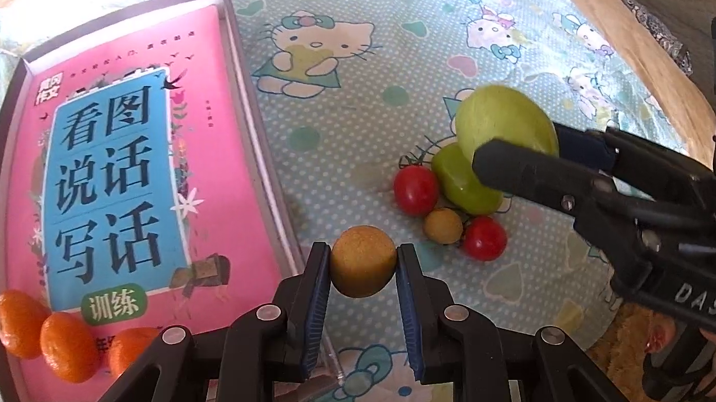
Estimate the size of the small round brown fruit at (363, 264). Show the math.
Physical size: about 2.7 cm
Endpoints: (363, 225), (363, 297)
Apparent size = 297 - 225 = 72 px
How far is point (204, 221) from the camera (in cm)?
16.0
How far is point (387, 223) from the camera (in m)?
0.193
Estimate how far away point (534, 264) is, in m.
0.194
